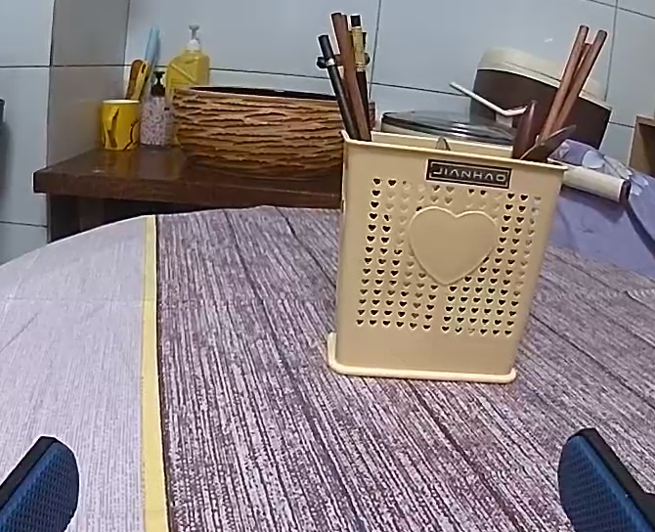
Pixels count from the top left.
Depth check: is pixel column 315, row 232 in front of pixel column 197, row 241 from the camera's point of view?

no

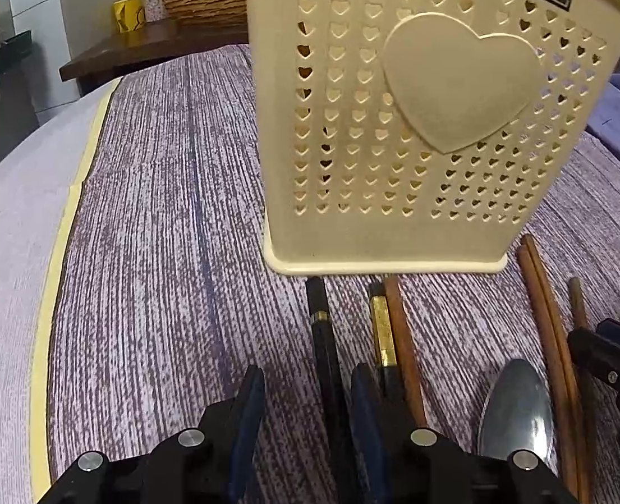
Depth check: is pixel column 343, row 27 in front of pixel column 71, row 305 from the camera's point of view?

yes

